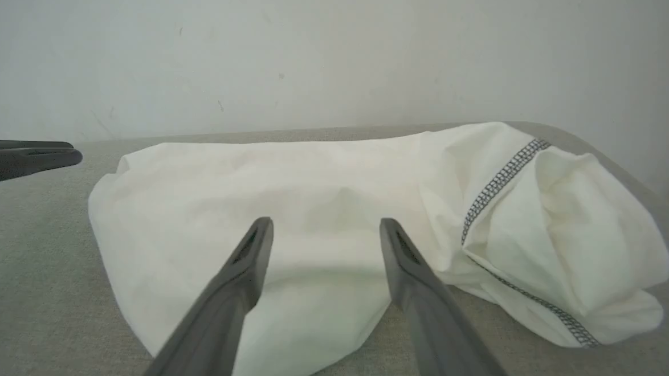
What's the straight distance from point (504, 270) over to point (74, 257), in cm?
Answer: 30
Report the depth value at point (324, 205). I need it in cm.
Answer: 17
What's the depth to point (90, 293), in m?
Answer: 0.19
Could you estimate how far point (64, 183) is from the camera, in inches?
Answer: 12
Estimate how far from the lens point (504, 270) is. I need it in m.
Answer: 0.14
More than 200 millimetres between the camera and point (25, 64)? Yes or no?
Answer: Yes
